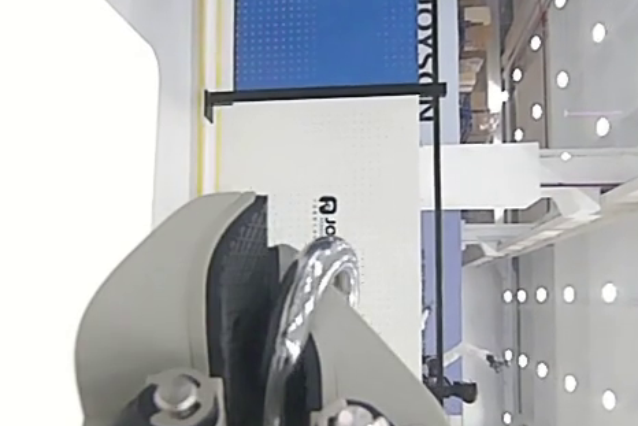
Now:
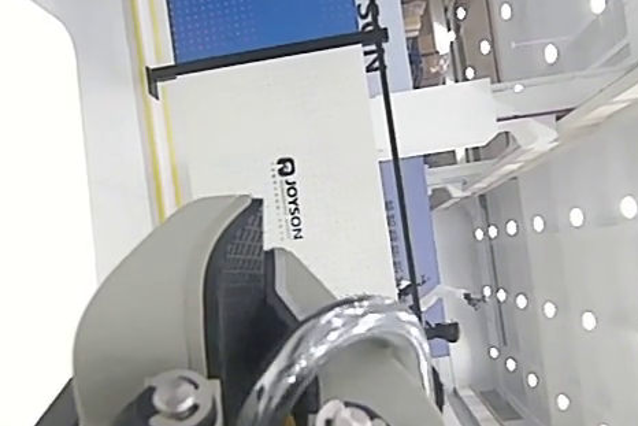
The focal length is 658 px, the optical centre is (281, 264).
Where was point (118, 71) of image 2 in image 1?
[178, 92]
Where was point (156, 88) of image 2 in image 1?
[212, 112]
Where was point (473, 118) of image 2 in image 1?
[516, 180]
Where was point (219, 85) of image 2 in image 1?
[273, 117]
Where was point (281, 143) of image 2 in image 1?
[326, 180]
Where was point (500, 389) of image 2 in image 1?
out of view
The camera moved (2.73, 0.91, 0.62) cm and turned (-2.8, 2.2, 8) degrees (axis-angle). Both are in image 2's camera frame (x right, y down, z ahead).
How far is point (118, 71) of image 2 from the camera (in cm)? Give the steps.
Match in image 1: (178, 92)
Lens distortion: small
Without the rotation = (178, 92) rotated by (2.8, -2.2, -8) degrees = (125, 74)
Shift in x = 125 − 118 = 7 px, too small to triangulate
Depth by eye ≈ 286.9 cm
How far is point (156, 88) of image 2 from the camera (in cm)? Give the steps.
Match in image 1: (212, 112)
Lens distortion: small
Without the rotation = (212, 112) rotated by (2.8, -2.2, -8) degrees = (162, 90)
Shift in x = 162 − 156 = 6 px, too small to triangulate
Depth by eye ≈ 336.7 cm
